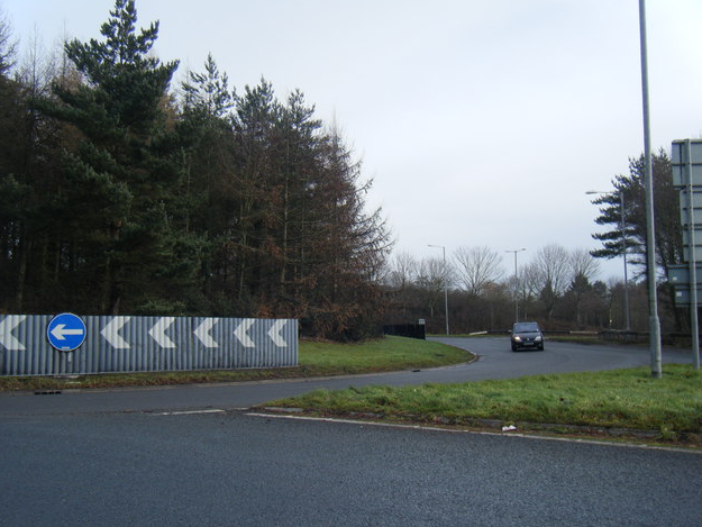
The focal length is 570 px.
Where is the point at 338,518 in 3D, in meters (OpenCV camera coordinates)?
(-0.10, 2.09, 4.68)

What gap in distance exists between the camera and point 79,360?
16.4 m

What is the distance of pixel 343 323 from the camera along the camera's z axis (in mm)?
31048

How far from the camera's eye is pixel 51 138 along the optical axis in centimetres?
2909

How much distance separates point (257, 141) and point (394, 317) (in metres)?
23.0

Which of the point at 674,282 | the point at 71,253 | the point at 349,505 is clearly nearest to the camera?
the point at 349,505

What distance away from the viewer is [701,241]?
1367cm

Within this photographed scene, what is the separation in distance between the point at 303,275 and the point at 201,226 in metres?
7.26

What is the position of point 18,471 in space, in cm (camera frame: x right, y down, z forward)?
(-359, 224, 614)

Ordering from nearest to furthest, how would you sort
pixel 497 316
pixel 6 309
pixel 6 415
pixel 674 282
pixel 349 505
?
pixel 349 505, pixel 6 415, pixel 674 282, pixel 6 309, pixel 497 316

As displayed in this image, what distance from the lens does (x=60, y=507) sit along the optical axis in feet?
16.3

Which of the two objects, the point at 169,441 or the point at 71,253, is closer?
the point at 169,441

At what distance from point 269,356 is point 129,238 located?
7716 mm

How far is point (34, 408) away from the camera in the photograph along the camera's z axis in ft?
36.4

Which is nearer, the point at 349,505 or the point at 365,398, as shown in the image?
the point at 349,505

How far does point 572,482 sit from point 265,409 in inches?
244

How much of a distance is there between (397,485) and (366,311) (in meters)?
26.9

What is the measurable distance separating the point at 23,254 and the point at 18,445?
24.1 m

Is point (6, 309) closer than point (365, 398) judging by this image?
No

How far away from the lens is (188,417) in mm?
9793

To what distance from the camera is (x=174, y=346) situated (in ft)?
59.2

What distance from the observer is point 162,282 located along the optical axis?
86.1 ft

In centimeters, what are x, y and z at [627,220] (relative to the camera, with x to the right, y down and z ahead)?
(2157, -333, 4461)
